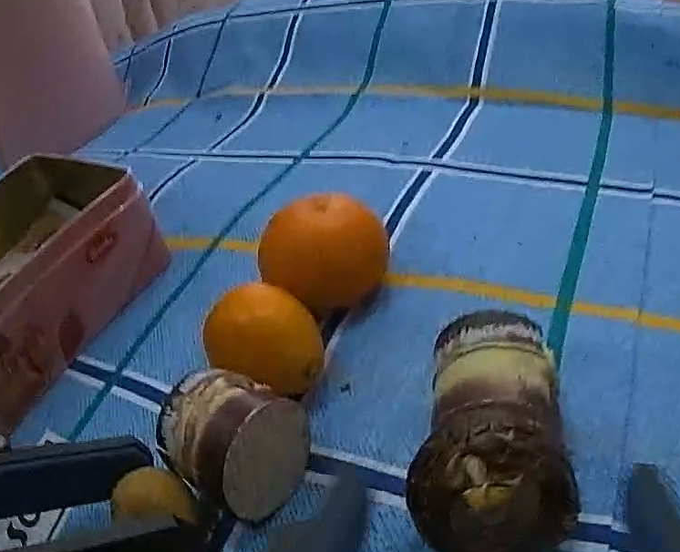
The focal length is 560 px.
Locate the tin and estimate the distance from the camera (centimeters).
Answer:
(59, 286), 21.2 centimeters

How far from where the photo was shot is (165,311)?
22.5cm

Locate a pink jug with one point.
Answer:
(3, 39)

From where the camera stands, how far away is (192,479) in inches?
5.31

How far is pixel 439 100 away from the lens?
1.042ft

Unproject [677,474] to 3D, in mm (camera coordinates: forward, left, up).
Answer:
(117, -85, -51)

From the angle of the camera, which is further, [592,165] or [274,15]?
[274,15]

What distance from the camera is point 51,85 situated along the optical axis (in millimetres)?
416

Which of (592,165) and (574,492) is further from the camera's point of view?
(592,165)

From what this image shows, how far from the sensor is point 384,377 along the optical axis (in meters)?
0.171

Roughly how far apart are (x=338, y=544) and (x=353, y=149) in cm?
23.5

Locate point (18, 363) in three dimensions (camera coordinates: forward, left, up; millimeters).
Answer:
(200, 134, -31)

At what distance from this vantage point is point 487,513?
0.332 ft

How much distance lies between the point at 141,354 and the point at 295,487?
0.094 metres

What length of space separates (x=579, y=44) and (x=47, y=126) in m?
0.419

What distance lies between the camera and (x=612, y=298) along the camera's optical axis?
17.2 cm

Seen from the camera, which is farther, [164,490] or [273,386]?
[273,386]

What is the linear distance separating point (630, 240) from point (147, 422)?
0.188 m

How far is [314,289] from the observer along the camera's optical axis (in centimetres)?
18.9

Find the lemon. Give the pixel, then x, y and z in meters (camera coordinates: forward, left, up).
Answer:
(150,494), at (0.133, 0.052, -0.054)
